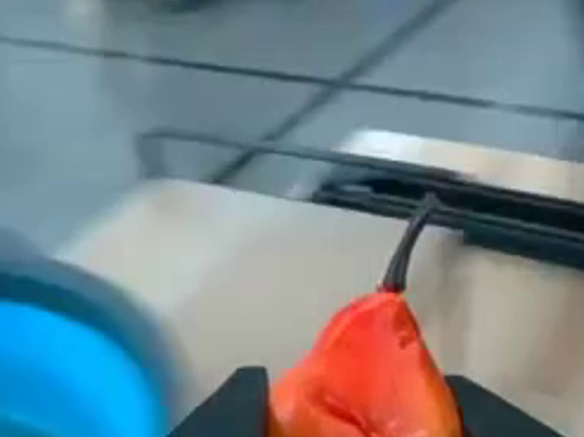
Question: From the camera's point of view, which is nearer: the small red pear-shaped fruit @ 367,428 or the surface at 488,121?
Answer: The small red pear-shaped fruit @ 367,428.

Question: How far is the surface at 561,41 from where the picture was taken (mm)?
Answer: ~3302 mm.

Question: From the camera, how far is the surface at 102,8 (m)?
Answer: ~4.377 m.

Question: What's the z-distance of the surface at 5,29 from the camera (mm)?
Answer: ~4149 mm.

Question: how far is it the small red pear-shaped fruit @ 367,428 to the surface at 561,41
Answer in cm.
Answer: ~349.1 cm.

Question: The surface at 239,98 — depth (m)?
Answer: ~3.121 m.

